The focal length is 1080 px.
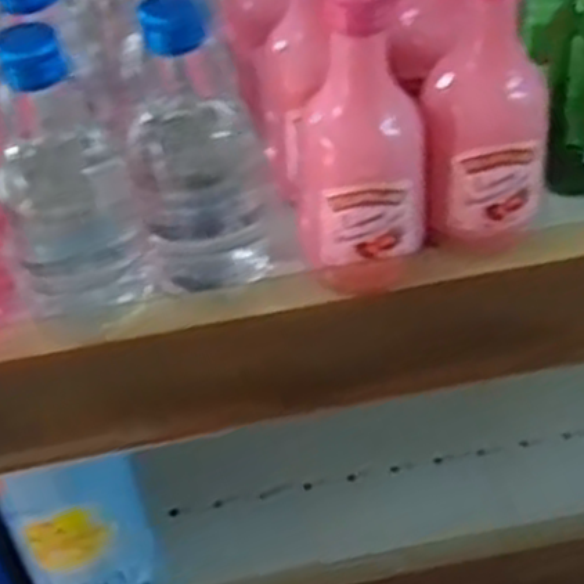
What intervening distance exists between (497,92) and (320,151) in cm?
5.8

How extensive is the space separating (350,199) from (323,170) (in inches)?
0.47

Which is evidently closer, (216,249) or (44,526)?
(216,249)

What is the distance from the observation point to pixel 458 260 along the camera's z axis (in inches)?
13.86

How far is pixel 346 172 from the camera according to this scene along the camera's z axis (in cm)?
32.0

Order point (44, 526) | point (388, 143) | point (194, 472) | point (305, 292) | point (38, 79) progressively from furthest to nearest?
point (194, 472)
point (44, 526)
point (305, 292)
point (388, 143)
point (38, 79)

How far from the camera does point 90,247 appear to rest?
33.0 centimetres

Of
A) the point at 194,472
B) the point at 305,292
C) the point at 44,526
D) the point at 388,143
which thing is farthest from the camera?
the point at 194,472

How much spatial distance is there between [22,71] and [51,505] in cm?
19.8

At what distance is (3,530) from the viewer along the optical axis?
44.4cm

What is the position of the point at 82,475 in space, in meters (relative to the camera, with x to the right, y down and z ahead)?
(-0.085, 0.074, 0.432)

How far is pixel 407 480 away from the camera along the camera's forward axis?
53.8 centimetres

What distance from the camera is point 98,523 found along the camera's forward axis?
43.5 cm

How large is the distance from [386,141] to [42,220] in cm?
10.5

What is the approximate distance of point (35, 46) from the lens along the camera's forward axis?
0.945ft

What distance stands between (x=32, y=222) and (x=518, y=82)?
151mm

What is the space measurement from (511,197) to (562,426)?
241mm

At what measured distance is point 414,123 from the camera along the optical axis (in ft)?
1.059

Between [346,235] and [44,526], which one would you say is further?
[44,526]

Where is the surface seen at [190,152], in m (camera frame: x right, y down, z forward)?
(-0.033, -0.045, 0.345)

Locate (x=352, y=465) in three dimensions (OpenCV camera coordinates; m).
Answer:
(0.030, 0.087, 0.537)

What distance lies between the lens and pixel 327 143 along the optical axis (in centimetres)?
31.9

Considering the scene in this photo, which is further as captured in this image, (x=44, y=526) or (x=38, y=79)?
(x=44, y=526)
